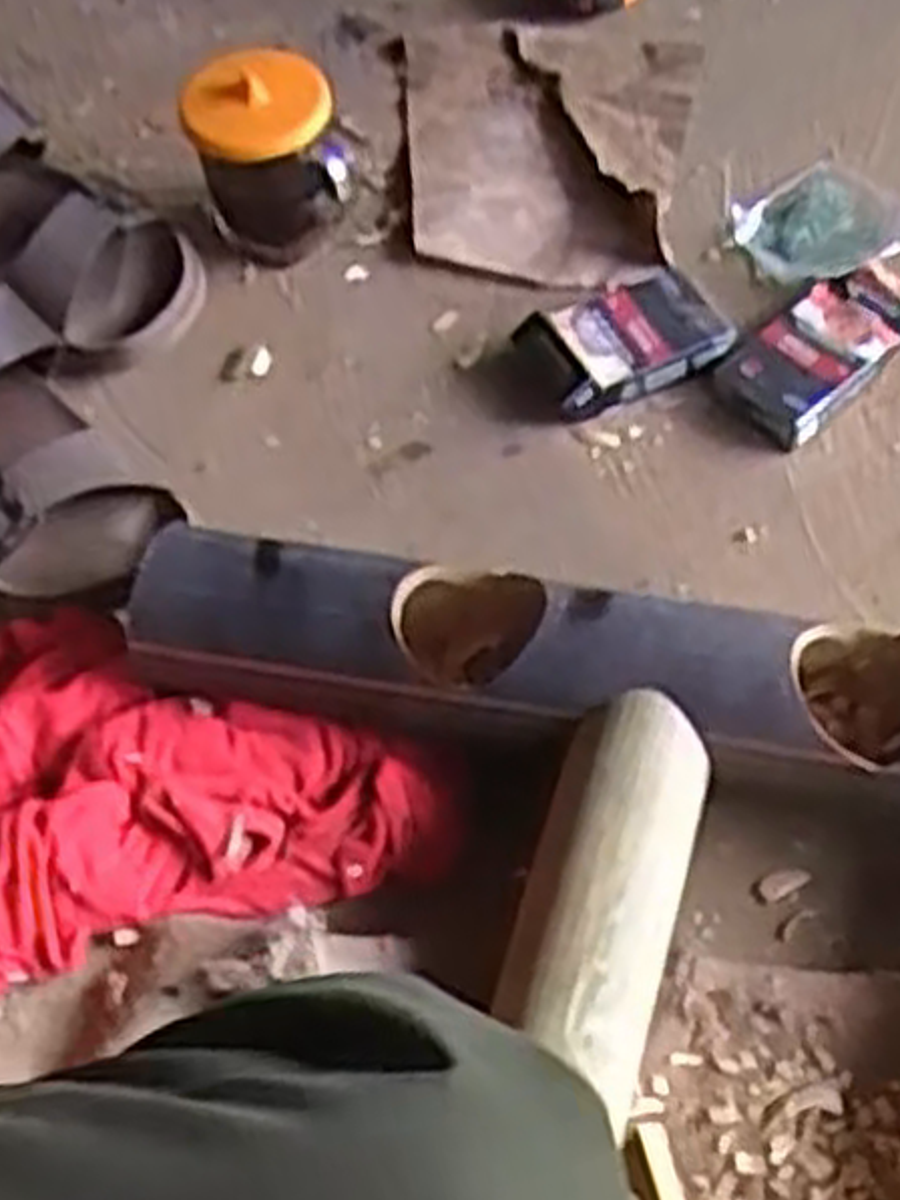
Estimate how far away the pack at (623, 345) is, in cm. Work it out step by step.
Opposite edges: (542, 372), (711, 305)
Actual span ≈ 9.9 cm
Apparent span = sqrt((711 - 542)^2 + (372 - 305)^2) = 182 px
Focal length ≈ 1540 px
Depth = focal length * actual span / apparent span = 1540 * 9.9 / 182 = 83.8 cm
